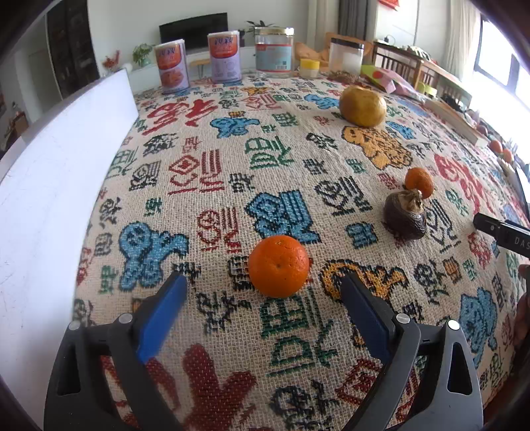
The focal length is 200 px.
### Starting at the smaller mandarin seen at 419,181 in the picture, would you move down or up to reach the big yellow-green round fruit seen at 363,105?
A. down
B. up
B. up

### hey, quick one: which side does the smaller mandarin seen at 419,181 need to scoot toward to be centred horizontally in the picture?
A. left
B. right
A. left

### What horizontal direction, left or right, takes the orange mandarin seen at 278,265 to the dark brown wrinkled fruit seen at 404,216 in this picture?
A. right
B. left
A. right

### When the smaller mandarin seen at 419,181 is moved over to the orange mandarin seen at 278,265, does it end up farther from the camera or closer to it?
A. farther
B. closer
B. closer

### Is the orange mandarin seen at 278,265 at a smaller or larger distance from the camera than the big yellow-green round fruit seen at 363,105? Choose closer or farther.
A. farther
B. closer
B. closer

